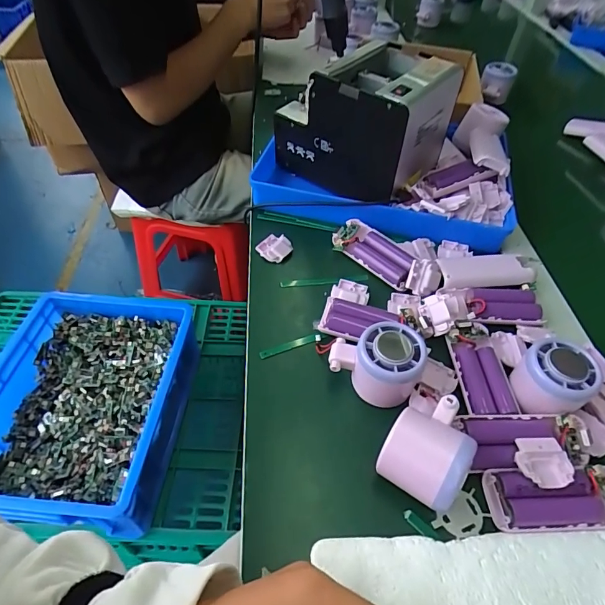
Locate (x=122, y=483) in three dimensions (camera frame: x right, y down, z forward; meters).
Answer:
(-0.235, 0.237, 0.545)

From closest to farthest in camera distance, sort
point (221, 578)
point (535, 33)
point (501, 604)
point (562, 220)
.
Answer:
point (221, 578) < point (501, 604) < point (562, 220) < point (535, 33)

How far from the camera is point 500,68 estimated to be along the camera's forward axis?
716mm

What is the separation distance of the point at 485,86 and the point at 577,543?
0.717 metres

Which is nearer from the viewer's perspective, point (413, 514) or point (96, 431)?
point (413, 514)

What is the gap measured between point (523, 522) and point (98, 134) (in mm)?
817

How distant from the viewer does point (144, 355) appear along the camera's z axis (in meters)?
0.684

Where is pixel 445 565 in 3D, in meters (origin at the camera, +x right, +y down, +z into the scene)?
(0.095, 0.174, 0.275)

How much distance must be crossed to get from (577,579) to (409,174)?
0.405 m

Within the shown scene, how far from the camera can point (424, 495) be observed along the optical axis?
0.940 ft

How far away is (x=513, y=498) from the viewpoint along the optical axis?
11.81 inches

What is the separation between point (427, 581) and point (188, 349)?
1.806 feet

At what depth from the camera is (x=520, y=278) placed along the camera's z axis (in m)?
0.442

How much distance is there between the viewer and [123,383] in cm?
65.6

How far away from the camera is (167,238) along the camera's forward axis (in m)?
1.326

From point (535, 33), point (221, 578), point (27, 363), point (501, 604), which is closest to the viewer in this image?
point (221, 578)

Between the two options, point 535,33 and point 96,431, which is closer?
point 96,431

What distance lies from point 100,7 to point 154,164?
247 mm

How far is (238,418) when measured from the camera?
711mm

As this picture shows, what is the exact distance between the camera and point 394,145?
1.427 feet

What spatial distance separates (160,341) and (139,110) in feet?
1.224

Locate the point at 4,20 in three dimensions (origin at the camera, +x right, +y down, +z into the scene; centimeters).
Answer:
(-141.5, -133.8, 197.6)

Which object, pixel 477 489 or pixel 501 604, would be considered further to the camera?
pixel 477 489
